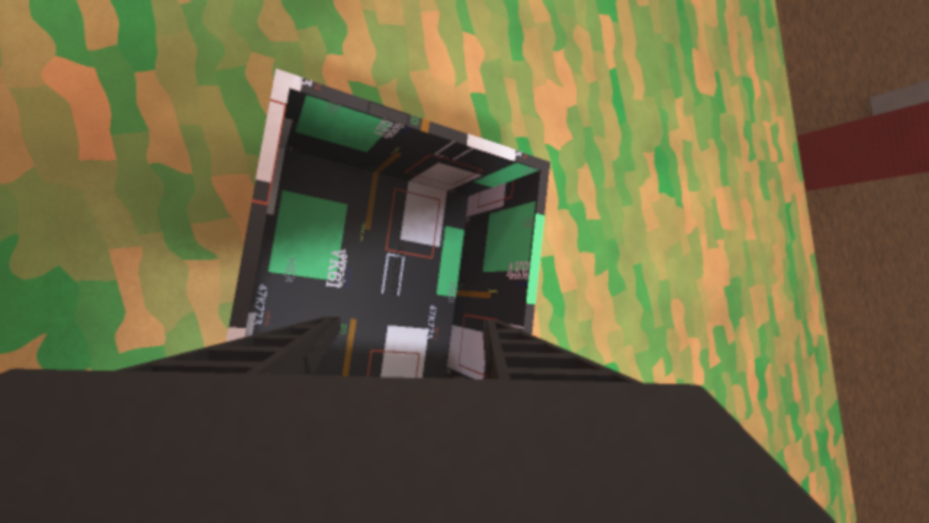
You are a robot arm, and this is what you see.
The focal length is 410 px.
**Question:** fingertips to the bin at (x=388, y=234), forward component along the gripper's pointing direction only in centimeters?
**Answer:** 10.5 centimeters

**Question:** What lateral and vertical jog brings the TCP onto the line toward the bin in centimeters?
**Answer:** 2.7 centimeters left, 0.9 centimeters up

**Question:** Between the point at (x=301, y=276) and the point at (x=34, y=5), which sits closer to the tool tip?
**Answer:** the point at (x=301, y=276)

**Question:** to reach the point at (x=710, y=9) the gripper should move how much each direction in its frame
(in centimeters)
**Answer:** 24.8 centimeters right, 18.4 centimeters up, 31.8 centimeters forward

